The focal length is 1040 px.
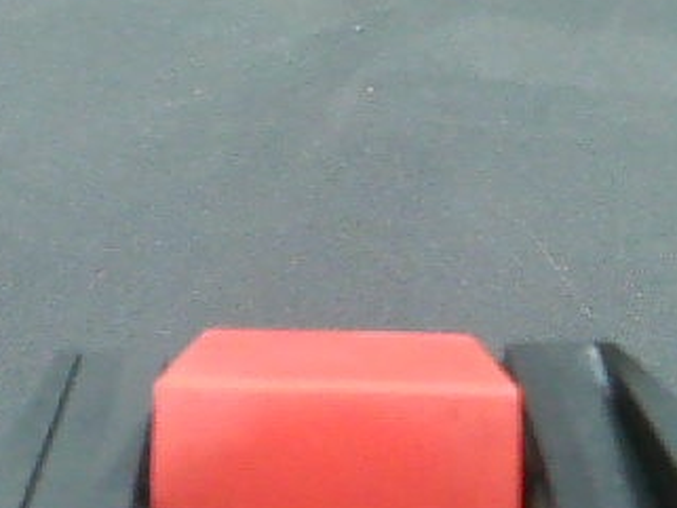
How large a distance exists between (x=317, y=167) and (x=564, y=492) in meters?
0.494

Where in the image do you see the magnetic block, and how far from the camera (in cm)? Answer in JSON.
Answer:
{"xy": [336, 506], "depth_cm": 9.8}

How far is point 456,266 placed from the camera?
522 millimetres

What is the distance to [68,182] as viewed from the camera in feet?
1.929

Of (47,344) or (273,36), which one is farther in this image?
(273,36)

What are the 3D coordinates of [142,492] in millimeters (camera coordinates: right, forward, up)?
(-17, 94, -21)

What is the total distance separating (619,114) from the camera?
1.960ft

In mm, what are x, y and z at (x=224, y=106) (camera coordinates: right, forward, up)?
(-69, 630, 90)

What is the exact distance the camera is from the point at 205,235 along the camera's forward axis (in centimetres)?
55.0

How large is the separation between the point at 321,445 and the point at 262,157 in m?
0.503

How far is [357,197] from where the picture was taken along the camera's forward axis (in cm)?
56.3

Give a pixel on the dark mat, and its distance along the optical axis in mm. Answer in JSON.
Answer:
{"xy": [344, 43], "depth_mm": 668}

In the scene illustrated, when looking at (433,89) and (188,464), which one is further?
(433,89)

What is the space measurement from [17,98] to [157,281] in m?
0.198

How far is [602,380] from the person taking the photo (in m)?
0.108

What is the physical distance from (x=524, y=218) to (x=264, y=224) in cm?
13.5

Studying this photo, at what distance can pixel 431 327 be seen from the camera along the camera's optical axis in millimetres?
495

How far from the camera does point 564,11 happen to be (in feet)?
2.228

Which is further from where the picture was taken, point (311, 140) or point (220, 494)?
point (311, 140)
